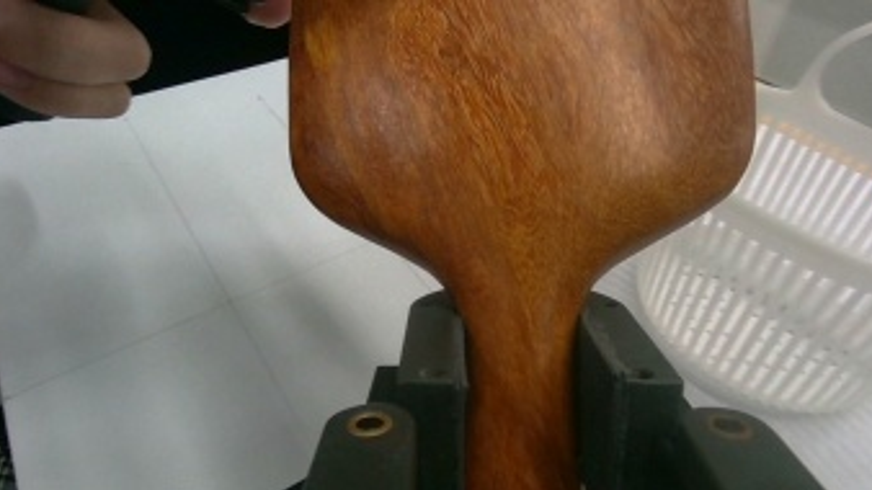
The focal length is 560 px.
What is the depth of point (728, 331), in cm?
23.8
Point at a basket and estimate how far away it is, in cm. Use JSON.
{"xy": [816, 282], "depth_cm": 19.8}
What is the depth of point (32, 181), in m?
0.363
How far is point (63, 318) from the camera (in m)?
0.289
